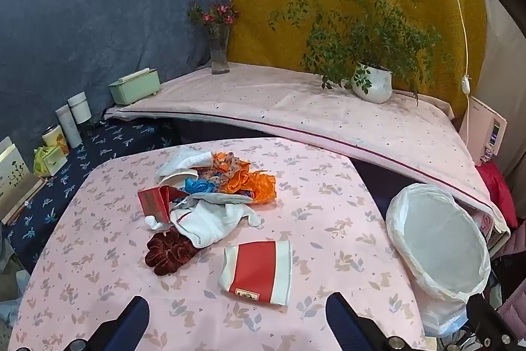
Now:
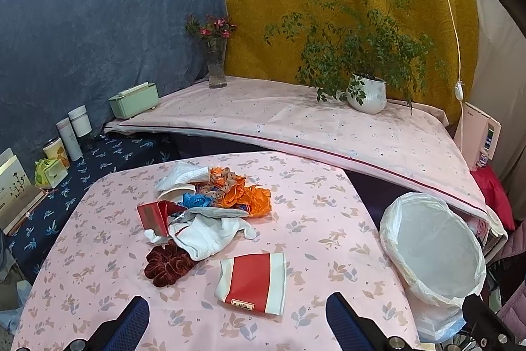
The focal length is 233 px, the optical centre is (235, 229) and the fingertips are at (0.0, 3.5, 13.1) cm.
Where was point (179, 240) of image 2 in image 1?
[181, 226]
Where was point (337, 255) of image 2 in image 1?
[343, 245]
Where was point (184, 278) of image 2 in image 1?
[186, 266]
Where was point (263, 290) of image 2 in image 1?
[268, 279]
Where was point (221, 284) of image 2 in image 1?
[224, 273]
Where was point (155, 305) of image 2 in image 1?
[155, 294]
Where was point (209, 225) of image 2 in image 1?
[212, 212]
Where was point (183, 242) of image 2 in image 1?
[185, 229]
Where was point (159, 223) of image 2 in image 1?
[160, 210]
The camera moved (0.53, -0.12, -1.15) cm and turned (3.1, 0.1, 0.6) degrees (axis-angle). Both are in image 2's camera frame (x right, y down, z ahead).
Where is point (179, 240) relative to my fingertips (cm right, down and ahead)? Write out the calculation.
In image 1: (181, 226)
Lens distortion: small
Corrected for the turn = (181, 226) rotated by (-3.1, -0.1, -0.6) degrees = (181, 239)
Shift in x = 181 - 179 = 2 px, too small to triangulate
Estimated depth ≈ 33.3 cm
Right of the camera ≈ -8.3 cm
Down from the camera ≈ 1.5 cm
Offset = (right, down, depth) - fingertips = (-8.3, 1.5, 33.3) - (0.0, 3.5, 13.1) = (-8.3, -2.0, 20.2) cm
If I closed now, would that point be between the fingertips? no
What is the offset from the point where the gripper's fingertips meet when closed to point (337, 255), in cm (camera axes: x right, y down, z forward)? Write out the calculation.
In image 1: (343, 245)
Lens distortion: small
Corrected for the turn = (343, 245) rotated by (-3.1, -0.1, -0.6) degrees = (343, 257)
Shift in x = 343 - 337 = 6 px, too small to triangulate
Estimated depth ≈ 32.7 cm
Right of the camera ≈ 15.4 cm
Down from the camera ≈ 3.9 cm
Offset = (right, down, depth) - fingertips = (15.4, 3.9, 32.7) - (0.0, 3.5, 13.1) = (15.4, 0.4, 19.6) cm
If I closed now, would that point be between the fingertips? no
